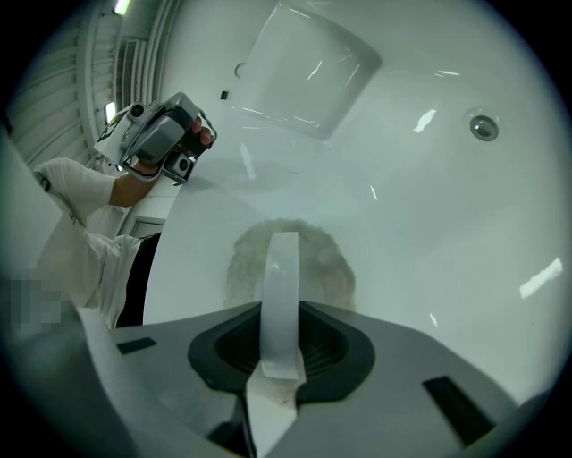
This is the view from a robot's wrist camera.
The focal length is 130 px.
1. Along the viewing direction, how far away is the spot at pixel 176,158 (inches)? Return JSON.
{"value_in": 6.4}
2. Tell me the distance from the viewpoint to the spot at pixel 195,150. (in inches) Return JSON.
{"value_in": 6.8}
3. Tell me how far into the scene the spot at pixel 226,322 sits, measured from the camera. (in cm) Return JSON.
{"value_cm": 6.8}
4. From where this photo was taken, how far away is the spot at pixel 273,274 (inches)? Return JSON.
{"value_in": 4.0}
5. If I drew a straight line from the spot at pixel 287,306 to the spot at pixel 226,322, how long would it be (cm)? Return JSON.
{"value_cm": 4.3}
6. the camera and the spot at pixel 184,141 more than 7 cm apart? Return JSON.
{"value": true}
